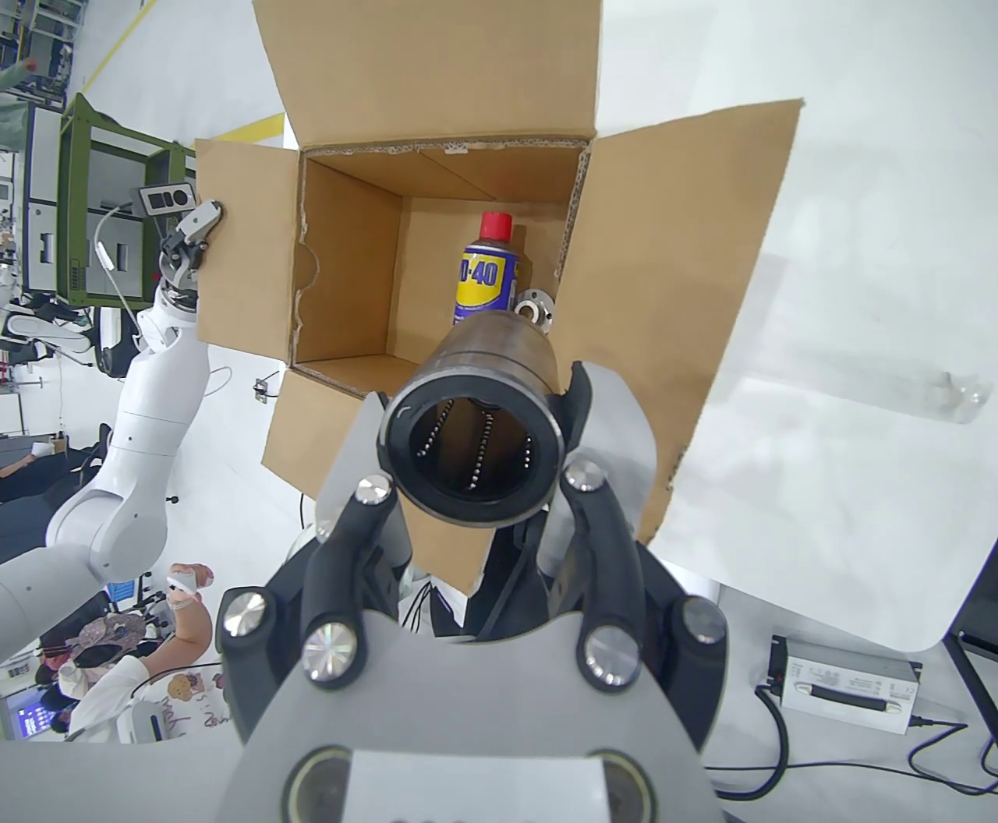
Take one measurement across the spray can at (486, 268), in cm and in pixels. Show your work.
Actual span ≈ 6.1 cm
Endpoints: (460, 266), (516, 272)
Apparent span = √((516 - 460)² + (272 - 266)²) = 56 px
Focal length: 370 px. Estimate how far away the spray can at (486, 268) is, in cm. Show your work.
Distance from the camera = focal length · actual span / apparent span = 370 · 6.1 / 56 = 40.3 cm
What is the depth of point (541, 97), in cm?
24.4
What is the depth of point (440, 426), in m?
0.12
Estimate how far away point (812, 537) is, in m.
0.32
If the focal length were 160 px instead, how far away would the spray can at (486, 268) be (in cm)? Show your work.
Distance from the camera = focal length · actual span / apparent span = 160 · 6.1 / 56 = 17.4 cm
